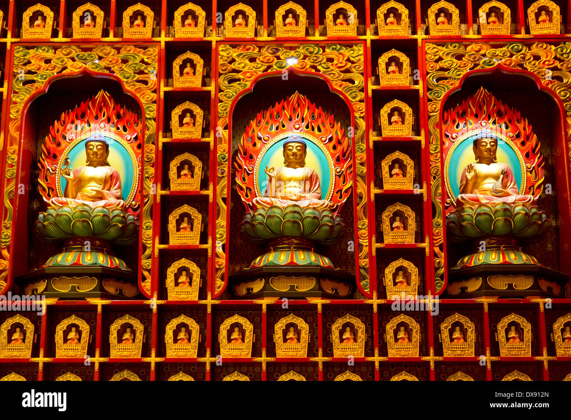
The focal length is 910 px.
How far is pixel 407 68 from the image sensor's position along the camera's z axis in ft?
32.4

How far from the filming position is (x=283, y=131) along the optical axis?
10086 mm

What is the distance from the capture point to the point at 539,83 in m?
9.81

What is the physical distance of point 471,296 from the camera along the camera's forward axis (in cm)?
912

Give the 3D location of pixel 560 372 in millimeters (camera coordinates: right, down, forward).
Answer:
(2679, 1580, 8852)

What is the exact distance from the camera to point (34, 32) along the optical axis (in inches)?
397

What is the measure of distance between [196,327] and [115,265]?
3.75ft

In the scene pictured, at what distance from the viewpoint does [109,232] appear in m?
9.39

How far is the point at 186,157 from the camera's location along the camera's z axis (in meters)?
9.66

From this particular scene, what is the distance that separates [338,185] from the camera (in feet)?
32.3

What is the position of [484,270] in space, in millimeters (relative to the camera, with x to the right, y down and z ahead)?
(1992, 604, 9094)

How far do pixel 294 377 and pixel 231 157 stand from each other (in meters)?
2.48

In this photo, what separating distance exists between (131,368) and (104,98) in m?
3.12

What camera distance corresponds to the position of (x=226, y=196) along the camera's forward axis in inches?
373

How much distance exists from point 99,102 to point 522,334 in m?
5.19

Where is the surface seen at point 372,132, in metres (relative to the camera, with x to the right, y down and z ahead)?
(0.92, -0.82, 9.62)

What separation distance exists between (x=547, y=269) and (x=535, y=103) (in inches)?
87.1

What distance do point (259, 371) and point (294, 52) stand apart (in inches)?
138
